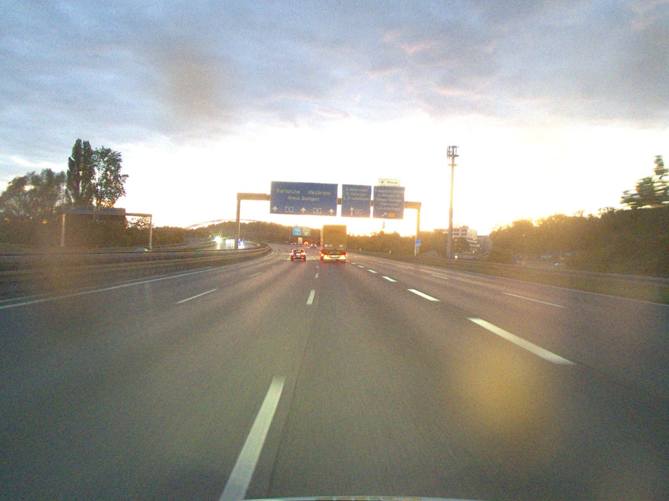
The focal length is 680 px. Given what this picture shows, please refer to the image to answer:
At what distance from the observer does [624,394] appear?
7434 mm

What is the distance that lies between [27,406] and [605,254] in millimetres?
36522

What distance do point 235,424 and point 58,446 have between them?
1450mm

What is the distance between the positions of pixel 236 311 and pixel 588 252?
30275 mm

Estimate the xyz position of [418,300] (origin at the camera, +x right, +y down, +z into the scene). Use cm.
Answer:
(256, 146, 2049)

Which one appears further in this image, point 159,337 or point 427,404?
point 159,337

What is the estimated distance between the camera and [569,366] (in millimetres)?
9088

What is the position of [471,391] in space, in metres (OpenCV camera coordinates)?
(1.50, 1.48, 7.45)

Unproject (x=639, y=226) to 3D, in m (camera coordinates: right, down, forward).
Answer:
(15.46, -1.14, 34.30)

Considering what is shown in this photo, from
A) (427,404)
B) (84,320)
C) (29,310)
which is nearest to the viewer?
(427,404)

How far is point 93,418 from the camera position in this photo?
616 cm

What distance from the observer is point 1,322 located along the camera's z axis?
44.4ft

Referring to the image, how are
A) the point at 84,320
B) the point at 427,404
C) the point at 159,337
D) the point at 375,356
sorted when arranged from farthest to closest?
the point at 84,320 > the point at 159,337 > the point at 375,356 > the point at 427,404

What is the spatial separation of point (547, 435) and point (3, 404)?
5.09 metres

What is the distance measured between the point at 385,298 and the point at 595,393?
13975 millimetres

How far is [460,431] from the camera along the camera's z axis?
5.81 m

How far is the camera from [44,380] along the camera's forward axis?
7770 mm

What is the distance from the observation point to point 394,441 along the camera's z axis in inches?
214

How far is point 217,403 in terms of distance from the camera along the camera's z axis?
22.0 feet

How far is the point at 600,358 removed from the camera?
9.88m

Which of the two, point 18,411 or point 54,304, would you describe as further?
point 54,304

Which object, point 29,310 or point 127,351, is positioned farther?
point 29,310

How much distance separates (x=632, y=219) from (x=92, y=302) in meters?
28.5
